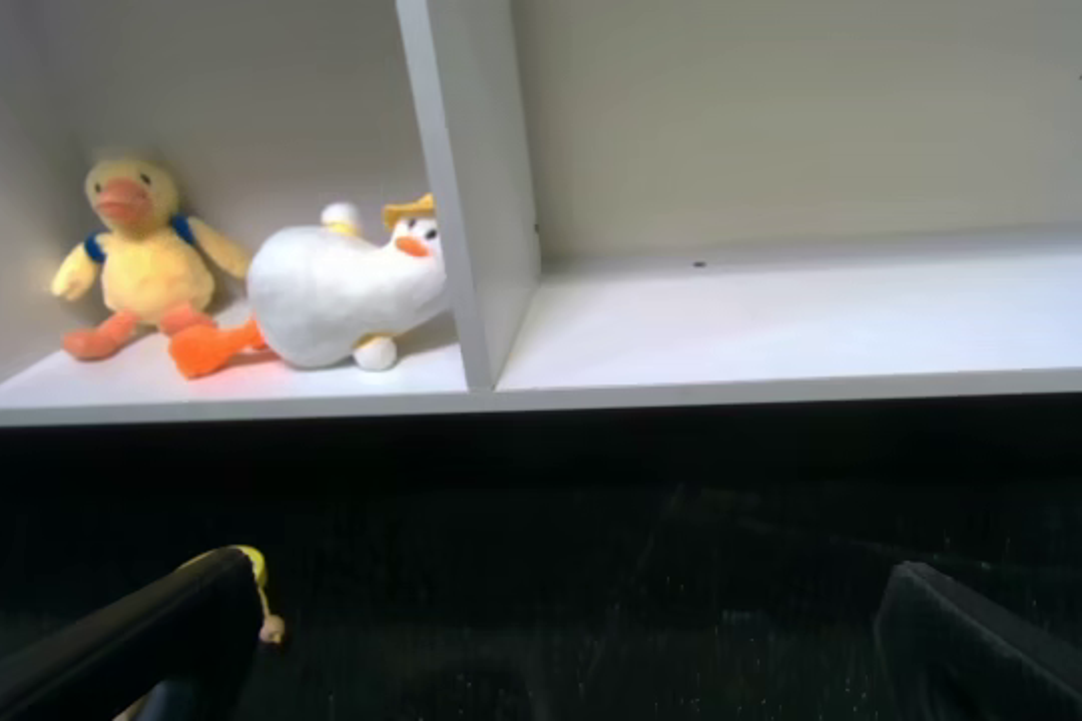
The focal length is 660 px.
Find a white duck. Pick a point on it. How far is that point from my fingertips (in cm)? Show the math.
Where the fingertips would meet: pixel (571, 568), depth: about 9.9 cm
White duck: pixel (343, 291), depth: about 33.9 cm
Forward = object depth - fingertip depth = 33.9 - 9.9 = 24.0 cm
Right of the fingertips: about -11.7 cm
Down from the fingertips: about -7.0 cm
Distance = sqrt(forward^2 + right^2 + down^2) = sqrt(24.0^2 + (-11.7)^2 + (-7.0)^2) = 27.6 cm
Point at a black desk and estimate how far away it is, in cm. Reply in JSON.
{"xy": [594, 523], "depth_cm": 36.5}
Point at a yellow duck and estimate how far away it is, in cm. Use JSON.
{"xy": [135, 263], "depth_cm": 41.2}
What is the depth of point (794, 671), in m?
0.27
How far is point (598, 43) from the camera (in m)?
0.41
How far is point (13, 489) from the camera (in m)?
0.47
